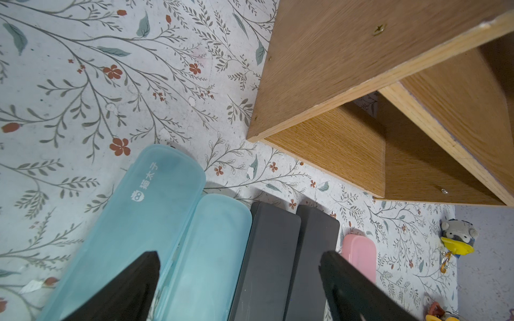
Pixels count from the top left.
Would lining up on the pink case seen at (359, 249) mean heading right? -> Yes
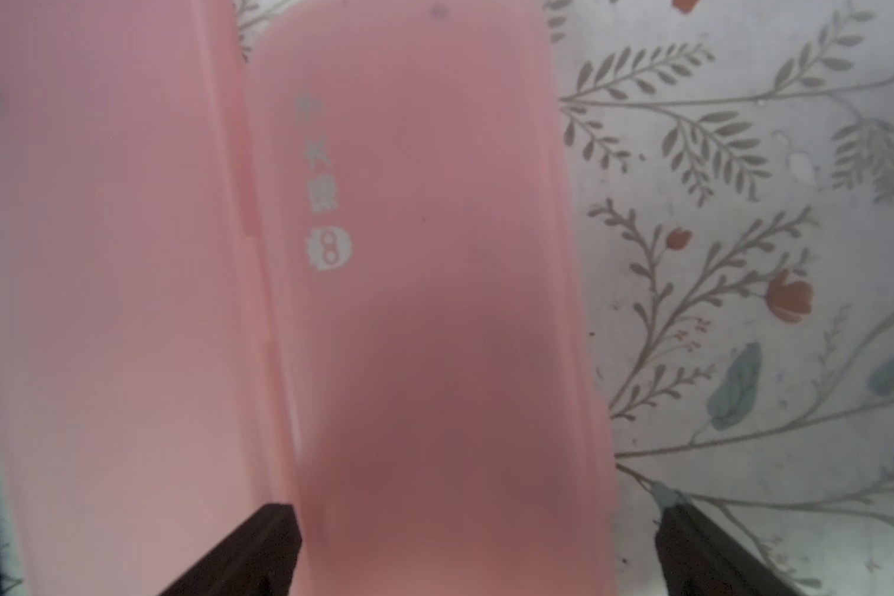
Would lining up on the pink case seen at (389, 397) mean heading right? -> No
